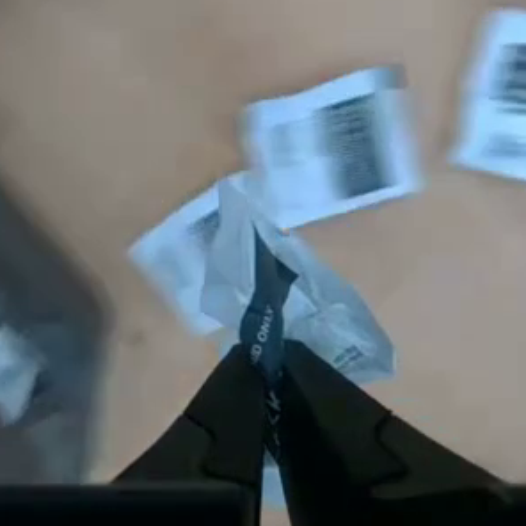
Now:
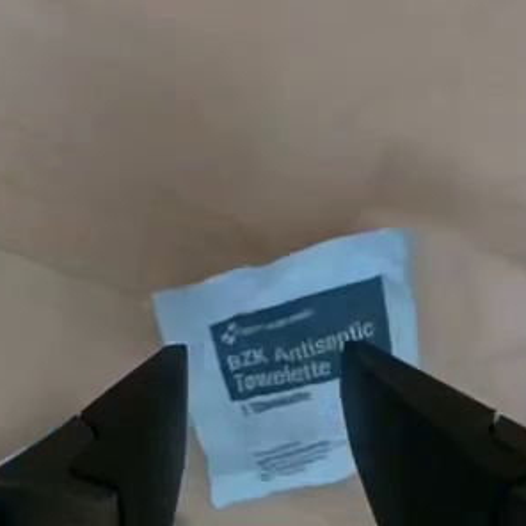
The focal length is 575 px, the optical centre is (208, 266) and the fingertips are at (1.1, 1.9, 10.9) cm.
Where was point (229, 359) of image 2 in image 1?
[512, 70]
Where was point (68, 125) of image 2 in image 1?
out of view
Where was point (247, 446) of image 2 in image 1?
[490, 131]
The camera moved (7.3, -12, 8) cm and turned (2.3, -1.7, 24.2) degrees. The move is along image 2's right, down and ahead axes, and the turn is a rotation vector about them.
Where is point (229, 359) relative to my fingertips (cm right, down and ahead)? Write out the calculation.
Match in image 1: (512, 70)
Lens distortion: small
Without the rotation = (512, 70) rotated by (-2.3, 1.7, -24.2) degrees = (426, -18)
Parallax in y = -18 − 359 = -377 px
Pixels from centre = -18 − 266 = -284 px
Depth = (focal length × move down − pixels from centre × move ahead) ÷ parallax = (575 × (-12) − (-284) × 8) ÷ (-377) = (-6900 − (-2272)) ÷ (-377) = -4628 ÷ (-377) = 12.3 cm
Right of the camera = (x − centre x) × depth ÷ focal length = (229 − 208) × 12.3 ÷ 575 = 0.4 cm
Down from the camera = (y − centre y) × depth ÷ focal length = (359 − 266) × 12.3 ÷ 575 = 2.0 cm
Offset = (right, down, depth) − fingertips = (0.4, 2.0, 12.3) − (1.1, 1.9, 10.9) = (-0.7, 0.1, 1.4) cm
Would closing now pinch that exact spot? maybe
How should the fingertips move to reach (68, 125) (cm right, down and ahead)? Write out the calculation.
Match in image 1: out of view, so can't triangulate
Depth by eye ≈ 10.8 cm
Right of the camera = (x − centre x) × depth ÷ focal length = (68 − 208) × 10.8 ÷ 575 = -2.6 cm
Down from the camera = (y − centre y) × depth ÷ focal length = (125 − 266) × 10.8 ÷ 575 = -2.6 cm
Offset = (right, down, depth) − fingertips = (-2.6, -2.6, 10.8) − (1.1, 1.9, 10.9) = (-3.7, -4.5, -0.1) cm
Would closing now pinch that exact spot? no
